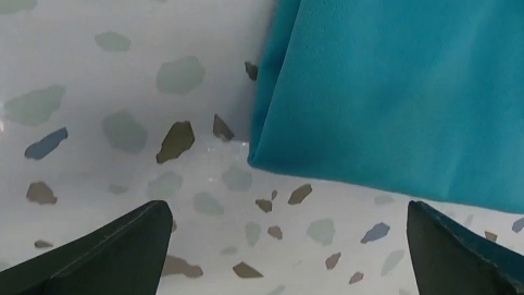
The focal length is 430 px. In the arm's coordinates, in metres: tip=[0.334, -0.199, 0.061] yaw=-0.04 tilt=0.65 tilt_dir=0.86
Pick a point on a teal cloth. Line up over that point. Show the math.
Teal cloth: pixel (453, 11)
Going straight down, the gripper lands at: (251, 169)
Error right in the image ≈ 0.100 m
Error up in the image ≈ 0.063 m
Image right, in the arm's axes = (cos(yaw), sin(yaw)) = (cos(-0.04), sin(-0.04)) = (0.999, -0.040)
Image up, in the arm's axes = (-sin(yaw), cos(yaw)) = (0.040, 0.999)
Move = error right × image right + error up × image up = 0.100 × (0.999, -0.040) + 0.063 × (0.040, 0.999) = (0.102, 0.059) m
New position = tip + move = (0.334, -0.199) + (0.102, 0.059) = (0.436, -0.140) m
Length of the move = √(0.102² + 0.059²) = 0.118 m
Lined up before the move (within 0.02 m)? 0.118 ≥ 0.02, so no
